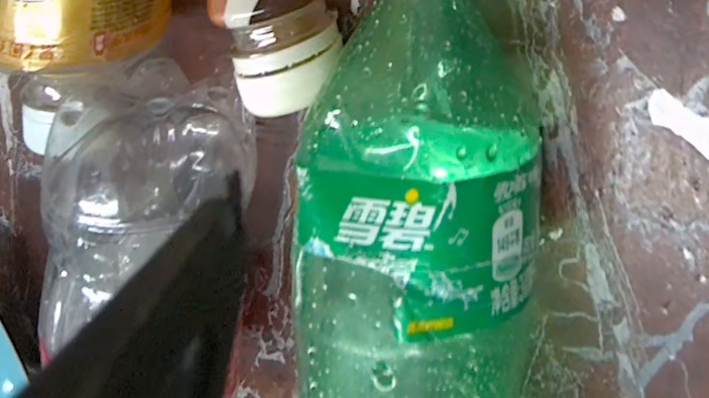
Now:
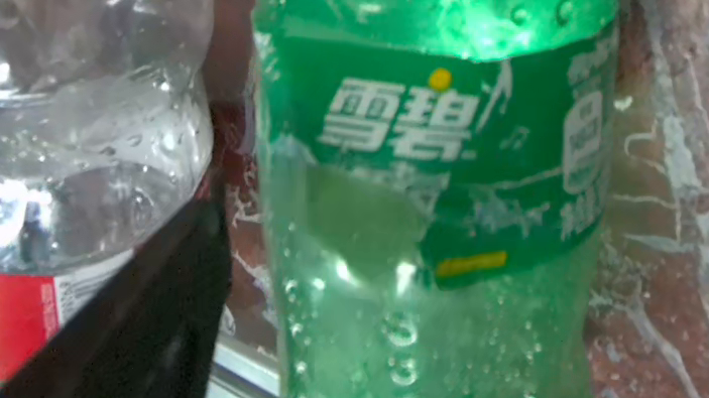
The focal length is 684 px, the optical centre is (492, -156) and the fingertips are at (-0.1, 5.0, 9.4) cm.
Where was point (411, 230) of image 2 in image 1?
[391, 300]
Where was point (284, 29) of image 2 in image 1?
[316, 165]
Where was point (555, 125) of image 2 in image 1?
[486, 230]
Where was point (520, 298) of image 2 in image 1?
[464, 355]
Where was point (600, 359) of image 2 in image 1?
out of view
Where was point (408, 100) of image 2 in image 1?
[392, 210]
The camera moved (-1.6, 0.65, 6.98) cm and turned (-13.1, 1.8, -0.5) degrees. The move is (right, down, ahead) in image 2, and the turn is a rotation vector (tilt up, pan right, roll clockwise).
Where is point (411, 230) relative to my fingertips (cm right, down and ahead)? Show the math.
Match in image 1: (391, 300)
Lens distortion: small, but non-square pixels can throw off triangulation
Depth by eye ≈ 9.5 cm
Right of the camera ≈ -1.1 cm
Down from the camera ≈ 5.0 cm
From the fingertips = (right, down, depth) - fingertips = (-1.1, 5.0, 9.5) - (-0.1, 5.0, 9.4) = (-1.0, 0.0, 0.1) cm
If I closed now, would that point be between the fingertips? yes
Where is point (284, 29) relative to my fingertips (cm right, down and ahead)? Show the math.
Match in image 1: (316, 165)
Lens distortion: small, but non-square pixels can throw off triangulation
Depth by eye ≈ 10.4 cm
Right of the camera ≈ -3.2 cm
Down from the camera ≈ 2.6 cm
From the fingertips = (right, down, depth) - fingertips = (-3.2, 2.6, 10.4) - (-0.1, 5.0, 9.4) = (-3.1, -2.4, 1.0) cm
If I closed now, would that point be between the fingertips? no
